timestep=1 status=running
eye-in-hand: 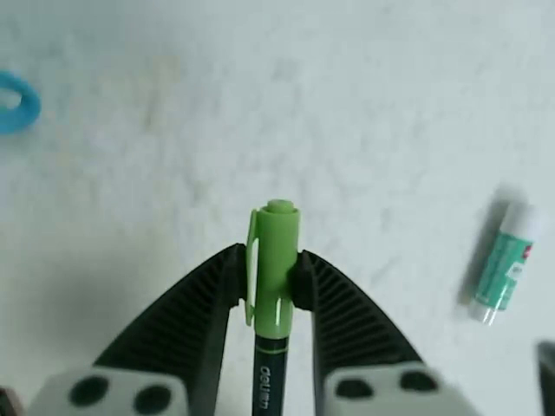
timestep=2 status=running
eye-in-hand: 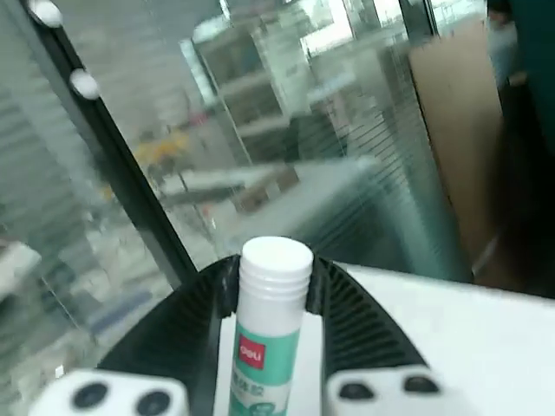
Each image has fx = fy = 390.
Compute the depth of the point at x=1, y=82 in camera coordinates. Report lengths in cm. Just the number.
48.6
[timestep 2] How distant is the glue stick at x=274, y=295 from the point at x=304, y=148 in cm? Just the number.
65.7
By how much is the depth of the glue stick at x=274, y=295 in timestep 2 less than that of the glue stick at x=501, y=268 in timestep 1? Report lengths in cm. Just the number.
12.7
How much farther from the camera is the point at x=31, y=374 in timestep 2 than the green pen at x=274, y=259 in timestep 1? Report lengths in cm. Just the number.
40.0
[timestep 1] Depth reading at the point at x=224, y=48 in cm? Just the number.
22.6
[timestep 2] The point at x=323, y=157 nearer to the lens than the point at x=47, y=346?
nope
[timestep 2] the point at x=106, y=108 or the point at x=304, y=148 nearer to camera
point at x=106, y=108
